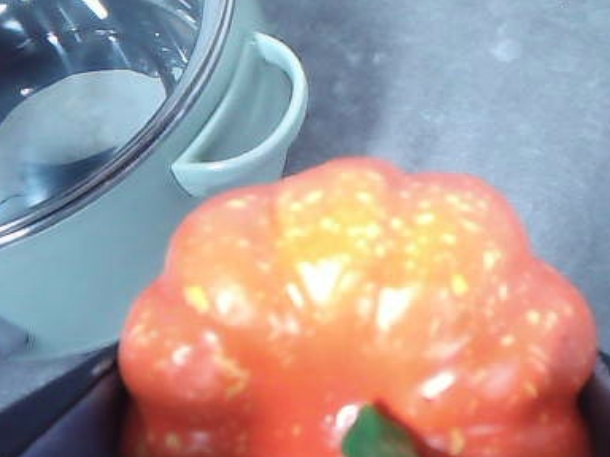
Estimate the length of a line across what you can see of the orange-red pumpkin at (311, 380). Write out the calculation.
Actual span ≈ 7.2 cm
Edge pixels: (126, 380), (585, 380)
Span in pixels = 585 - 126 = 459 px
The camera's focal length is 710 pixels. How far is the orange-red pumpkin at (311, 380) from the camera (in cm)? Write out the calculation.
Depth = focal length * actual span / span in pixels = 710 * 7.2 / 459 = 11.1 cm
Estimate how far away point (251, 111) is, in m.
0.312
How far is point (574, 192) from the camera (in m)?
0.392
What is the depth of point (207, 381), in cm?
10.4
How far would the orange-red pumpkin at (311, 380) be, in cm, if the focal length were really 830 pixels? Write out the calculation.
Depth = focal length * actual span / span in pixels = 830 * 7.2 / 459 = 13.0 cm
